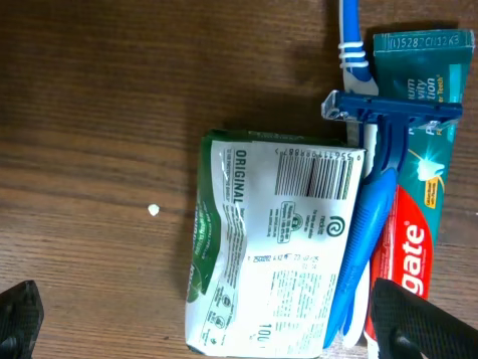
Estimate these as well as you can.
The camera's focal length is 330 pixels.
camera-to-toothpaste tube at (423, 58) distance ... 4.6 inches
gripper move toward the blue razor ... Right by 2.6 inches, up by 1.8 inches, forward by 1.4 inches
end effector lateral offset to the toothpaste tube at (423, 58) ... Right by 3.2 inches
